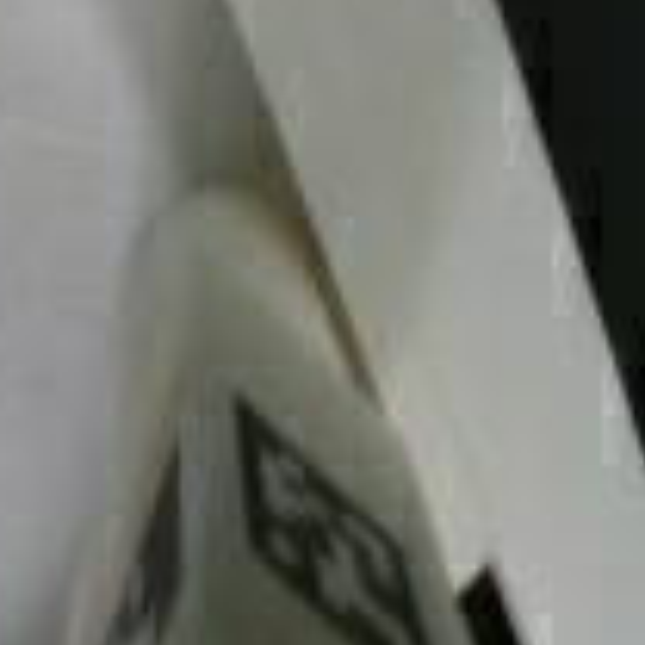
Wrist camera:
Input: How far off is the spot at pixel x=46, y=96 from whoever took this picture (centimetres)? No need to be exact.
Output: 14 centimetres
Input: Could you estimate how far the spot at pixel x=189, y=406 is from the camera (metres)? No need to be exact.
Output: 0.09 metres
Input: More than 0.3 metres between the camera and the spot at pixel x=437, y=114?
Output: No
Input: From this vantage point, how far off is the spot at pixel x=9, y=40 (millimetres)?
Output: 137 millimetres
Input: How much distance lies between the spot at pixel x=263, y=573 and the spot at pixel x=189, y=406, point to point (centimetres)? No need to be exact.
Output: 2 centimetres
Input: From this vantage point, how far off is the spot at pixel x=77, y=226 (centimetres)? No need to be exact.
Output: 14 centimetres
